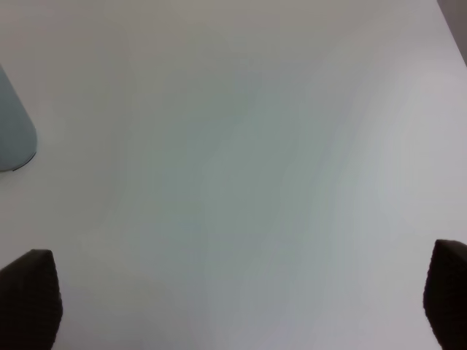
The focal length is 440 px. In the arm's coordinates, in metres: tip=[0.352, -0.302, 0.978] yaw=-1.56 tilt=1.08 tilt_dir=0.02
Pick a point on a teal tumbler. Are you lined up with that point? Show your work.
Teal tumbler: at (11, 124)
Where the gripper would land, going straight down: below the image
Offset right in the image ≈ -0.206 m
Offset up in the image ≈ 0.244 m
Image right, in the arm's axes = (cos(yaw), sin(yaw)) = (cos(-1.56), sin(-1.56)) = (0.011, -1.000)
Image up, in the arm's axes = (-sin(yaw), cos(yaw)) = (1.000, 0.011)
Move = offset right × image right + offset up × image up = -0.206 × (0.011, -1.000) + 0.244 × (1.000, 0.011) = (0.242, 0.209) m
New position = tip + move = (0.352, -0.302) + (0.242, 0.209) = (0.594, -0.093) m
Distance to move = √(0.242² + 0.209²) = 0.320 m
Lined up (within 0.02 m)? 0.320 ≥ 0.02, so no
